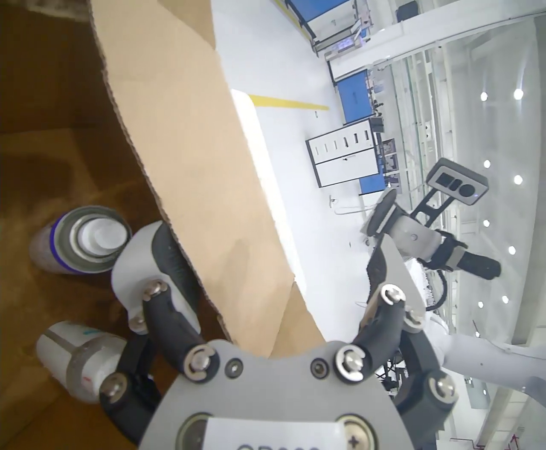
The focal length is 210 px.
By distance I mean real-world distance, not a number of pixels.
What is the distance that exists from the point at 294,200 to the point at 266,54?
163.8 cm

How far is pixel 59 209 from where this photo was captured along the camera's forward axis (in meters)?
0.176

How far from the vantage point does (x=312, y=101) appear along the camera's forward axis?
3426 mm

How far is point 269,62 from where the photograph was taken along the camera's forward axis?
2205 millimetres

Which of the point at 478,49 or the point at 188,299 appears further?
the point at 478,49

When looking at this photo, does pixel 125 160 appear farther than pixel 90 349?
Yes

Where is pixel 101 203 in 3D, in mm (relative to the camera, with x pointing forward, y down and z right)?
(208, -24, -185)

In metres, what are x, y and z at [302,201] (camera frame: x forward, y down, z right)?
(2.428, -0.288, 0.309)

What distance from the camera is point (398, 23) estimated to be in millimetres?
3947

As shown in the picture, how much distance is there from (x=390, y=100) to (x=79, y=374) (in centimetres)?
673.6

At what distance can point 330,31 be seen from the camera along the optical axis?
12.664 feet

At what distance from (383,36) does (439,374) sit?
6274 millimetres

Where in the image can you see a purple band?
(55, 245)

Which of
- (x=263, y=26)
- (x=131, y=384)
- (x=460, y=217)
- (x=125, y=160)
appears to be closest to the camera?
(x=131, y=384)

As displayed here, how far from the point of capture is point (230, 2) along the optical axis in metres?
1.639

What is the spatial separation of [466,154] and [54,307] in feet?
23.000

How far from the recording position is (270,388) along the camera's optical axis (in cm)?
5.3

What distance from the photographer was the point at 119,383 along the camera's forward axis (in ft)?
0.202
